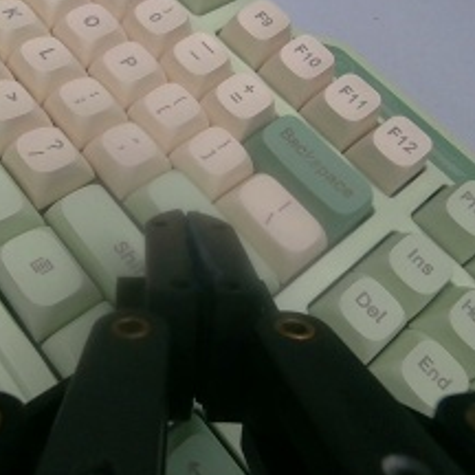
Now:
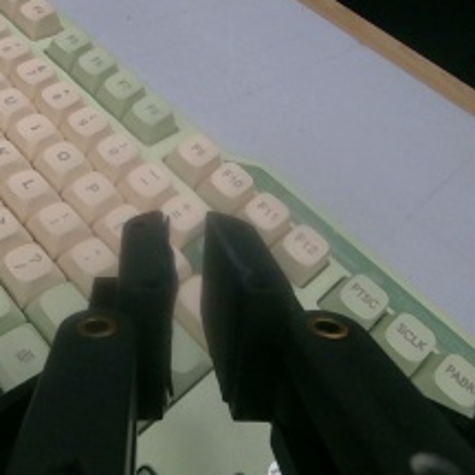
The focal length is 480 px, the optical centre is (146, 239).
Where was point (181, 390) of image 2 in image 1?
hidden
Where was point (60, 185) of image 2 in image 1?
[87, 57]
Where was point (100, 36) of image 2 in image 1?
out of view
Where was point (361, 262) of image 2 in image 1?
[466, 168]
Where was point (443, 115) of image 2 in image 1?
out of view
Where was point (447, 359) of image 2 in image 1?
out of view
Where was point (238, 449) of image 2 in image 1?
hidden
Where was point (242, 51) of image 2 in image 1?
out of view
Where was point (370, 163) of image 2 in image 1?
[458, 61]
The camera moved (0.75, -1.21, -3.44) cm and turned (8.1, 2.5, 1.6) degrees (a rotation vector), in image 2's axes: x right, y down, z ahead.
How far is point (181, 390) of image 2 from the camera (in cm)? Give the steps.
Match in image 1: hidden, so can't triangulate
Estimated depth ≈ 14.2 cm
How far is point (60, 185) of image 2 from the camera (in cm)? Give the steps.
Match in image 1: (87, 57)
Lens distortion: small
With the camera's turn undone = (87, 57) rotated by (-8.1, -2.5, -1.6) degrees = (65, 132)
Parallax in y = 132 - 185 = -53 px
Pixels from centre = 132 - 239 = -107 px
Depth = (focal length · move down - pixels from centre · move ahead) / parallax = (480 · (-1.21) - (-107) · (-3.44)) / (-53) = (-580.8 - 368.08) / (-53) = -948.88 / (-53) = 17.9 cm
